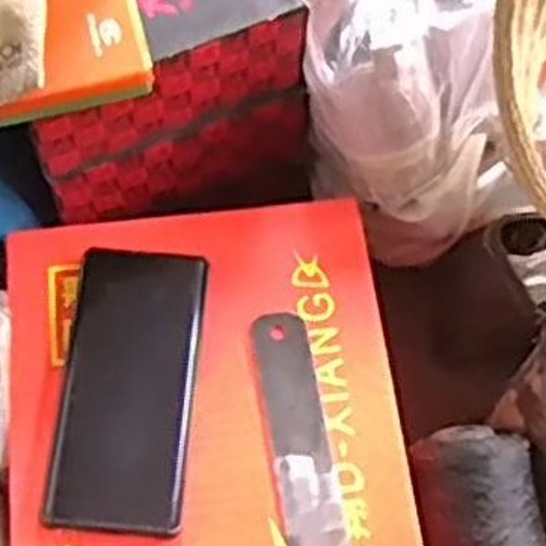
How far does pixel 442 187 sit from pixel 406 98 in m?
0.067

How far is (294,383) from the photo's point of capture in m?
0.617

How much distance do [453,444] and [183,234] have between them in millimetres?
200

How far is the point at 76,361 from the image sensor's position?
2.019ft

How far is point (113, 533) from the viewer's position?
57.7 centimetres

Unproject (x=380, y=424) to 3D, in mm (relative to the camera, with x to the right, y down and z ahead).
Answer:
(60, 85, 610)

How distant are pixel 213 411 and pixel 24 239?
15.8 centimetres

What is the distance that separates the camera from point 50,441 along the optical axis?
23.54 inches

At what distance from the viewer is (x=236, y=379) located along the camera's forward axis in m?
0.614

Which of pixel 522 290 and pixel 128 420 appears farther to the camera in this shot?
pixel 522 290

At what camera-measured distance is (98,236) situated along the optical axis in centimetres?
64.5

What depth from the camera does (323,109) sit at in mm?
644

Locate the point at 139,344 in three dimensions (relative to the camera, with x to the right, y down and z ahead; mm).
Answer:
(-77, 41, 620)

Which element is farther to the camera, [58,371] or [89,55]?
[58,371]

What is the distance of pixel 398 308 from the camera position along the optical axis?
77.0 cm

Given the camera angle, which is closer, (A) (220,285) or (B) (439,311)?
(A) (220,285)

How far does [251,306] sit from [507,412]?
17.1 cm

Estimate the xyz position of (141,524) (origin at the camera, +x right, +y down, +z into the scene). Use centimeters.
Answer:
(-7.0, 13.3, 57.8)

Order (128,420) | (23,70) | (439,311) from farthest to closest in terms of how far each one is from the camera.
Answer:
(439,311) > (128,420) > (23,70)

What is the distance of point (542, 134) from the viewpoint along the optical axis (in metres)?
0.689

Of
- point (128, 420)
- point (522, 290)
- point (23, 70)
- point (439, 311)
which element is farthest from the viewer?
point (439, 311)

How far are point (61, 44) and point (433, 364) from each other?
367mm

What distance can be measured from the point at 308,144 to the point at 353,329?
14.7cm
